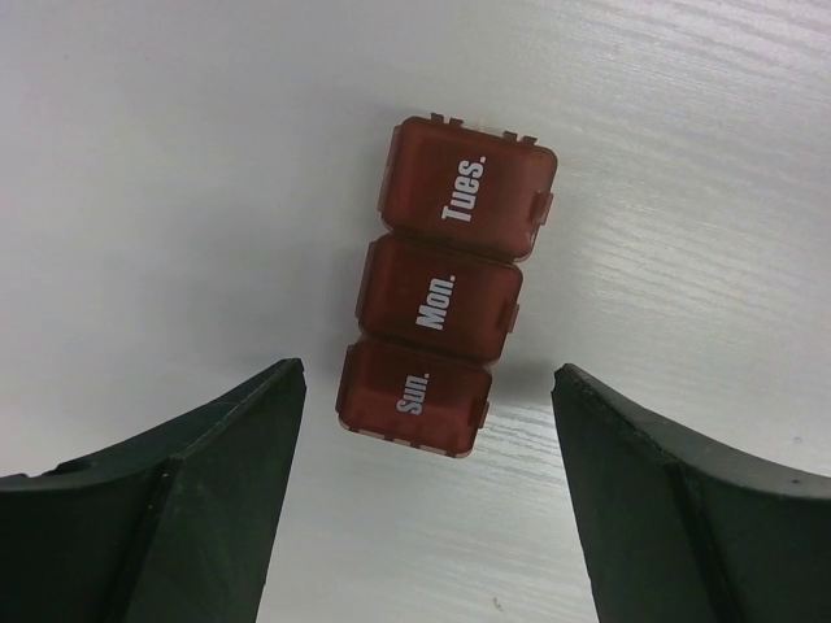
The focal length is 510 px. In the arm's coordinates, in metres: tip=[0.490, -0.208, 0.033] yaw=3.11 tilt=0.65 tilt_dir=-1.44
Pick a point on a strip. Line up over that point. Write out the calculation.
Strip: pixel (442, 299)
Going straight down, the gripper lands at: (425, 377)
Offset right in the image ≈ 0.007 m
Offset up in the image ≈ 0.026 m
Image right, in the arm's axes = (cos(yaw), sin(yaw)) = (cos(3.11), sin(3.11)) = (-1.000, 0.032)
Image up, in the arm's axes = (-sin(yaw), cos(yaw)) = (-0.032, -1.000)
Move = offset right · image right + offset up · image up = 0.007 · (-1.000, 0.032) + 0.026 · (-0.032, -1.000) = (-0.008, -0.026) m
Target = tip + move = (0.490, -0.208) + (-0.008, -0.026) = (0.482, -0.234) m
Distance to move = √((-0.008)² + (-0.026)²) = 0.027 m
Already lined up (within 0.02 m)? 0.027 ≥ 0.02, so no
